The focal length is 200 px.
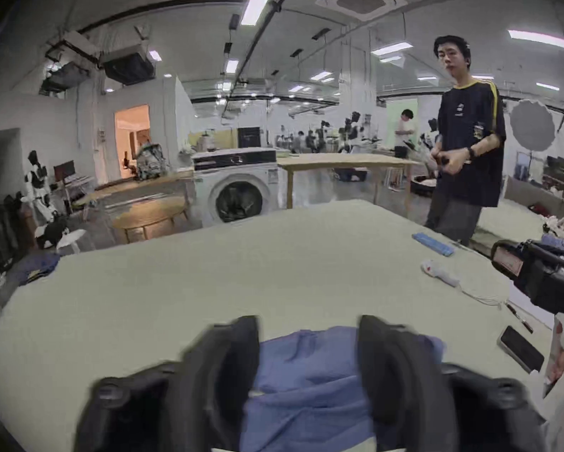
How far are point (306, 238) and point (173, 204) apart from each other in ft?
4.611

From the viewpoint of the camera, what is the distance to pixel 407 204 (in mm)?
2239

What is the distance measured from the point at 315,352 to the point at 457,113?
3.947ft

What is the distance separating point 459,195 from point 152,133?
6655 mm

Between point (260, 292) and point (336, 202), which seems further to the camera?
point (336, 202)

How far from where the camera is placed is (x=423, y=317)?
36.6 centimetres

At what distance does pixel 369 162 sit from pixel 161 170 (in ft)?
5.708

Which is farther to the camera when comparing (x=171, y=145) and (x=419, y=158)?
(x=171, y=145)

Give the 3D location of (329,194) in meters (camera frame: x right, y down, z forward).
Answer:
(0.839, -0.556, 3.496)

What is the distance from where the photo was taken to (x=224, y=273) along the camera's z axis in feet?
1.920

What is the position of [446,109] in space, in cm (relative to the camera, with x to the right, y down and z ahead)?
(87.8, -65.5, 73.4)

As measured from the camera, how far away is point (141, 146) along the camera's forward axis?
126.7cm

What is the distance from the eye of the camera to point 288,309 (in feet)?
1.469

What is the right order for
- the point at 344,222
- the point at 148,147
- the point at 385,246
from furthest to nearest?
the point at 148,147
the point at 344,222
the point at 385,246

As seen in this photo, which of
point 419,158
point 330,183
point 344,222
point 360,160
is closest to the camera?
point 344,222

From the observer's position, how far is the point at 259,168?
137.9 cm

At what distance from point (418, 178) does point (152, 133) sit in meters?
6.878

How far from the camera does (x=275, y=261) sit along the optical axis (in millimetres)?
638

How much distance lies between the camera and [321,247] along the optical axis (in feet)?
2.269

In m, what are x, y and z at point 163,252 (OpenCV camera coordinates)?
(-0.466, 0.101, 0.707)

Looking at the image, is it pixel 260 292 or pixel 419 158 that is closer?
pixel 260 292

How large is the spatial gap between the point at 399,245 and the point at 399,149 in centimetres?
357.1

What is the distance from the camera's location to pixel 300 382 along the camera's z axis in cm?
26.8
